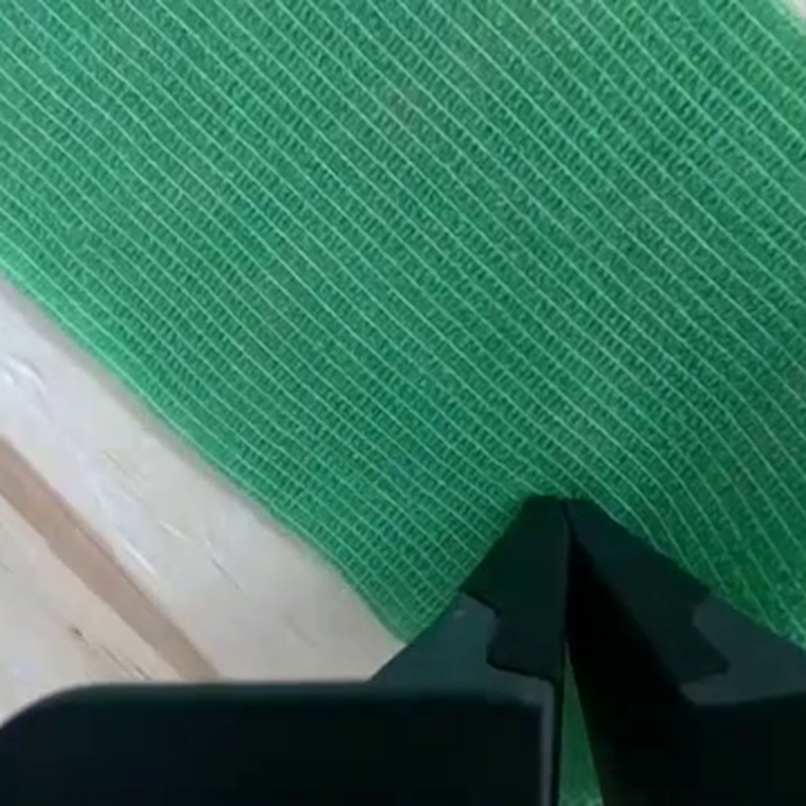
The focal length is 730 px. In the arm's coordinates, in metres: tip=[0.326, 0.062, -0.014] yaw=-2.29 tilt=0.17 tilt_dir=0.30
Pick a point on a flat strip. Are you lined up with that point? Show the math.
Flat strip: at (542, 404)
Spot straight below the gripper: (568, 530)
Gap right in the image ≈ -0.004 m
Gap up in the image ≈ 0.020 m
Image right, in the arm's axes = (cos(yaw), sin(yaw)) = (cos(-2.29), sin(-2.29)) = (-0.659, -0.752)
Image up, in the arm's axes = (-sin(yaw), cos(yaw)) = (0.752, -0.659)
Move = gap right · image right + gap up · image up = -0.004 · (-0.659, -0.752) + 0.020 · (0.752, -0.659) = (0.018, -0.010) m
New position = tip + move = (0.326, 0.062) + (0.018, -0.010) = (0.344, 0.052) m
Distance to move = √(0.018² + (-0.010)²) = 0.021 m
Lined up (within 0.02 m)? 0.021 ≥ 0.02, so no
